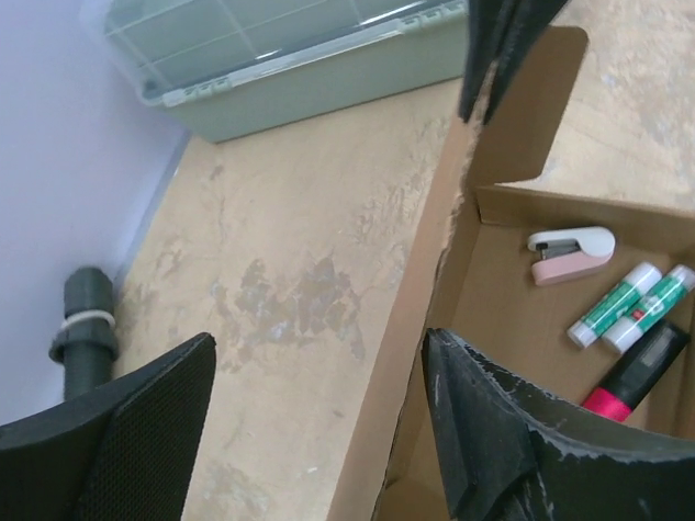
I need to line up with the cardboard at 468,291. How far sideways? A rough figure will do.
11 centimeters right
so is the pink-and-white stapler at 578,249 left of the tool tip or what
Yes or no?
no
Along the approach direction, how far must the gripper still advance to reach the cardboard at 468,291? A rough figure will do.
18 centimeters
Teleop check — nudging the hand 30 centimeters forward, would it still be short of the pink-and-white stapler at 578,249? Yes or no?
no
